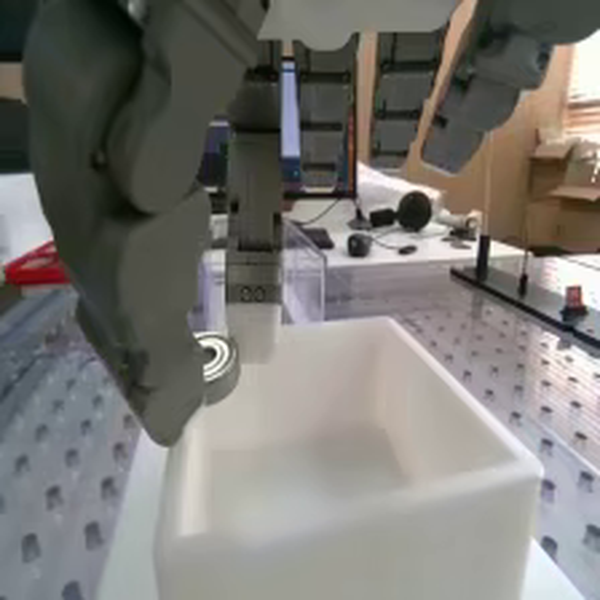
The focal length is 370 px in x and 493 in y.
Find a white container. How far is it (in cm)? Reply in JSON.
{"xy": [349, 464], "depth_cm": 19.5}
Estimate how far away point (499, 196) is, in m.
3.13
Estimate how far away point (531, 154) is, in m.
3.07
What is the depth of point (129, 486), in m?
0.19
